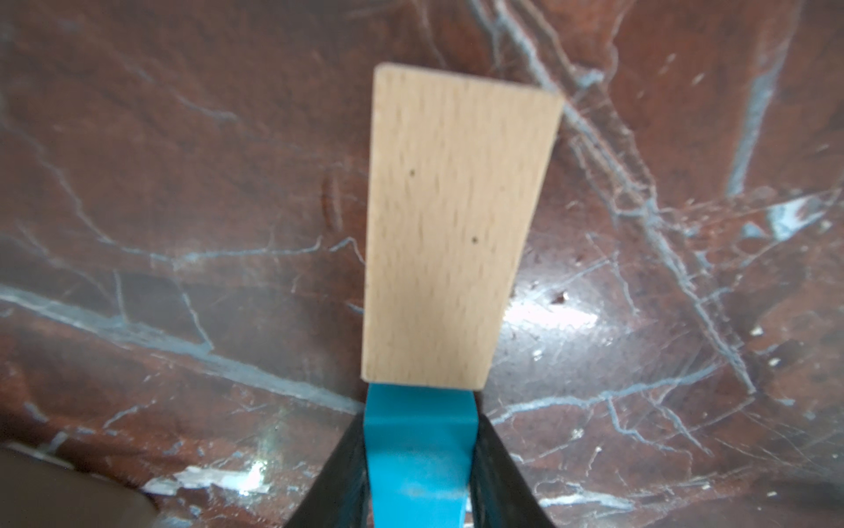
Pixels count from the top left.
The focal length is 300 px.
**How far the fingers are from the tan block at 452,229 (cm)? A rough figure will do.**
7 cm

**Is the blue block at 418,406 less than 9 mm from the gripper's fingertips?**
No

